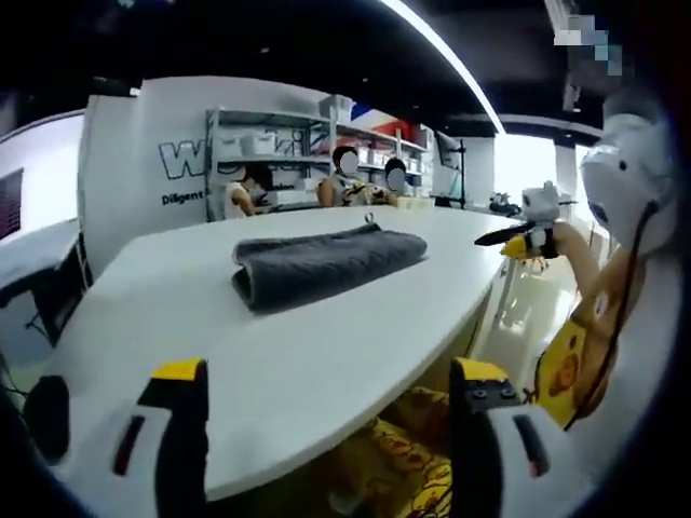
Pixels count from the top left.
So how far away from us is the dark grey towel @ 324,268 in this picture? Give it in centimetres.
roughly 32.1 cm

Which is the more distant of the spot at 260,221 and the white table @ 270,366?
the spot at 260,221

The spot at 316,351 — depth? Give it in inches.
roughly 8.1 in

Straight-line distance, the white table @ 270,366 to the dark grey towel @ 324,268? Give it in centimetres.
roughly 16.7 cm

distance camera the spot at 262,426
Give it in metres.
roughly 0.120 m

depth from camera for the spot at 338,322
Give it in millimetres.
roughly 255 mm

